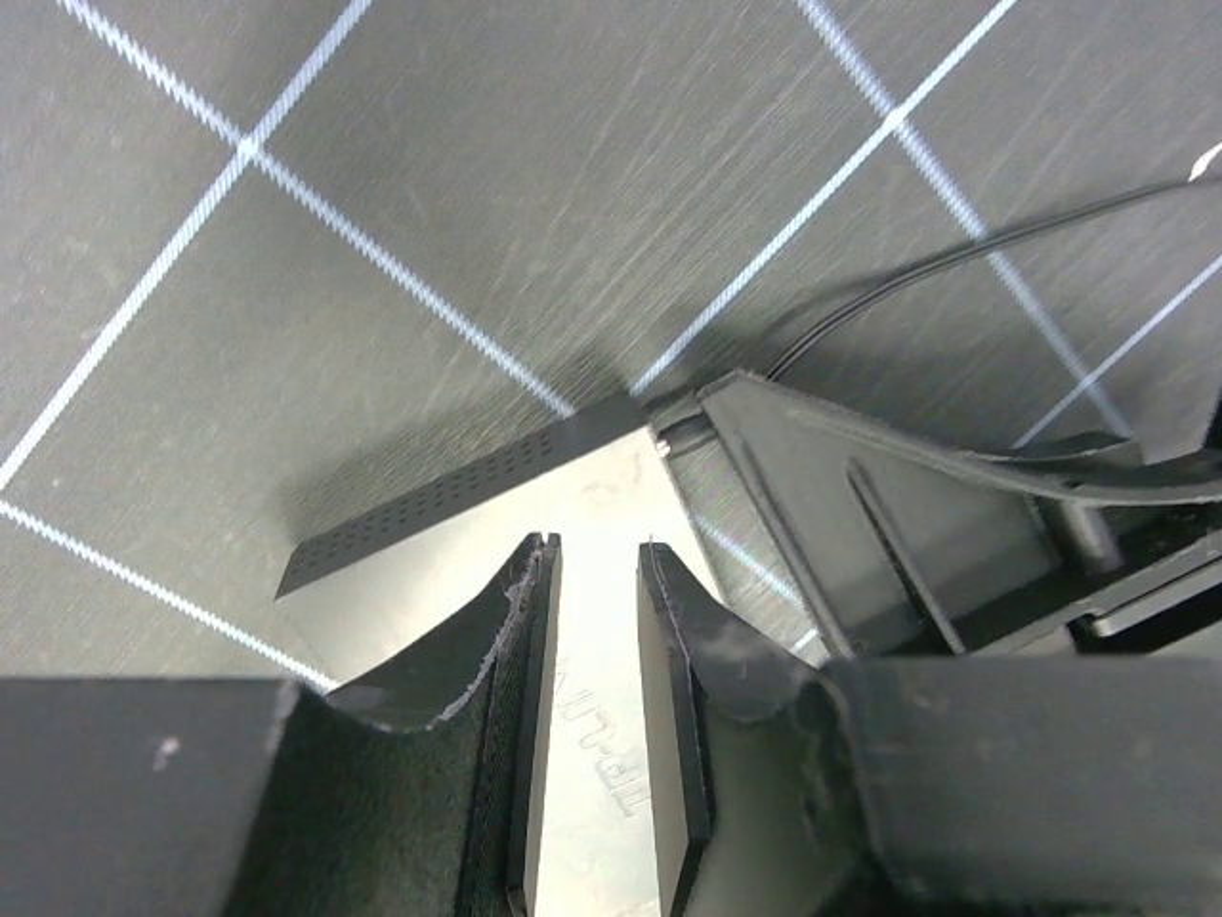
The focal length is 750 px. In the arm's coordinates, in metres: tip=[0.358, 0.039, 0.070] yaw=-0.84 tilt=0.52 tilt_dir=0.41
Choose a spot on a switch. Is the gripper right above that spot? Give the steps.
Switch: pixel (459, 516)
Where the gripper would land: (572, 487)
Gap right in the image ≈ -0.027 m
Gap up in the image ≈ -0.006 m
Image right, in the arm's axes = (cos(yaw), sin(yaw)) = (cos(-0.84), sin(-0.84)) = (0.667, -0.745)
Image up, in the arm's axes = (-sin(yaw), cos(yaw)) = (0.745, 0.667)
Move = gap right × image right + gap up × image up = -0.027 × (0.667, -0.745) + (-0.006) × (0.745, 0.667) = (-0.022, 0.016) m
Target = tip + move = (0.358, 0.039) + (-0.022, 0.016) = (0.336, 0.055) m
Length of the move = √((-0.022)² + 0.016²) = 0.027 m
Lined up (within 0.02 m)? 0.027 ≥ 0.02, so no
